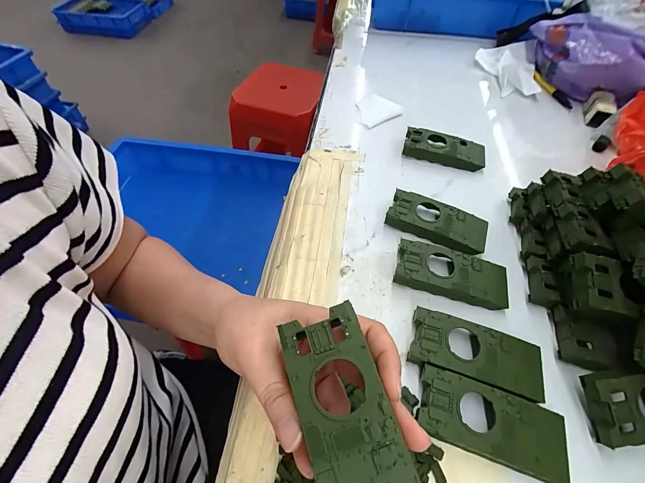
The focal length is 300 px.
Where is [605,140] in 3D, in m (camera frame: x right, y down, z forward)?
(0.390, -0.139, 0.418)

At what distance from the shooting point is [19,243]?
0.535 feet

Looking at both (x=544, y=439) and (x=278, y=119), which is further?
(x=278, y=119)

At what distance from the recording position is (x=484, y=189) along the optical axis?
382mm

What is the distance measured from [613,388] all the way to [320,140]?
388 mm

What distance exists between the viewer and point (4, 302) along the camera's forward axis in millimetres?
153

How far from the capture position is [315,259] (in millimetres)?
305

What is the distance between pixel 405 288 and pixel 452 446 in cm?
12.8

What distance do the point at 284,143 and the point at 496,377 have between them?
887 mm

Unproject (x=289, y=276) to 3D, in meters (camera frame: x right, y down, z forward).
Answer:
(-0.032, 0.035, 0.299)

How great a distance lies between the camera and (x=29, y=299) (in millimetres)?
165

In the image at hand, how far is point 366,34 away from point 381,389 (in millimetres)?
704

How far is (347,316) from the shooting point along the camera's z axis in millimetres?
171

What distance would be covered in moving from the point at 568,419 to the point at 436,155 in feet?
0.976

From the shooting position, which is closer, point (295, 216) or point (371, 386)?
point (371, 386)

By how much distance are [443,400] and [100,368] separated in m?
0.232

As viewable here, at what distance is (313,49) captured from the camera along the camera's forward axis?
2.045 metres

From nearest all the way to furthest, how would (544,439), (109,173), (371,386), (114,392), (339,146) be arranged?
(371,386), (114,392), (544,439), (109,173), (339,146)

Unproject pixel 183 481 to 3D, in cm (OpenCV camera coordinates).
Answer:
(-14.4, 24.9, 31.5)

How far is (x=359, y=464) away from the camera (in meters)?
0.141

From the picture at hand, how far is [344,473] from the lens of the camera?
0.141 metres

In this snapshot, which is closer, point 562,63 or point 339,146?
point 339,146

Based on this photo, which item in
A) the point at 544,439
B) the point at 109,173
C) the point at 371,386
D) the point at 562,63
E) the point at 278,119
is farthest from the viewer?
the point at 278,119
